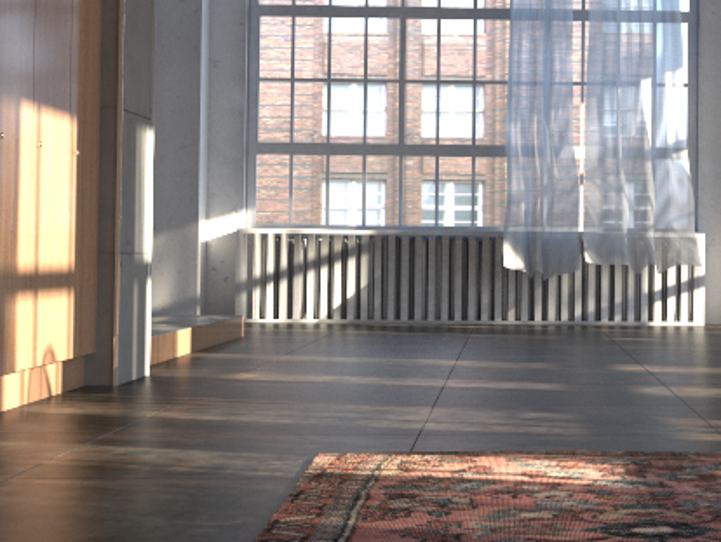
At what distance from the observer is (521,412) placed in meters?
6.38

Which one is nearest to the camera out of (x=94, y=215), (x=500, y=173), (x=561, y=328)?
(x=94, y=215)

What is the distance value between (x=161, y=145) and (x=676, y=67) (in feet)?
15.8

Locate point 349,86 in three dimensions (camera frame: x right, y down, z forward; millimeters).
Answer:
(-101, -1744, 14669)

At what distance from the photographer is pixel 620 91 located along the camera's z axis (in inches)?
559

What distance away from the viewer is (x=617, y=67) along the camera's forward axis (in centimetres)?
1418

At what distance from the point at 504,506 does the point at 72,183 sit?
3.86m

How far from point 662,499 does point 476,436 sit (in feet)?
5.21

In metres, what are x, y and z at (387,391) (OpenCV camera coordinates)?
(0.13, 0.57, 7.37)

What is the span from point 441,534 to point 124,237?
4.52 m

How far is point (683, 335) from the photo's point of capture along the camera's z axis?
40.5 feet

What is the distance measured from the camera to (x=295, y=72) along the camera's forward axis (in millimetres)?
14713

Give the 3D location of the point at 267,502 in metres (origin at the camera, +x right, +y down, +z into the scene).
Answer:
(-0.24, 0.60, 4.13)

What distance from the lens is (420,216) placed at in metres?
14.6

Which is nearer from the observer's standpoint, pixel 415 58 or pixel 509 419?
pixel 509 419

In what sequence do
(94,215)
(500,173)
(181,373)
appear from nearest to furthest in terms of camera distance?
(94,215), (181,373), (500,173)

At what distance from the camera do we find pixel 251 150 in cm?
1476

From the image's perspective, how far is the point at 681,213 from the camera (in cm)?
1373

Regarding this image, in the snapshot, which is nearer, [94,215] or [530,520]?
[530,520]

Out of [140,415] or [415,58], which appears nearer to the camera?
[140,415]

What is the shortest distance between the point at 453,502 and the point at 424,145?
1077 centimetres

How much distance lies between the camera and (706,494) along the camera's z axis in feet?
13.3

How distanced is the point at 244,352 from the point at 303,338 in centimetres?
164
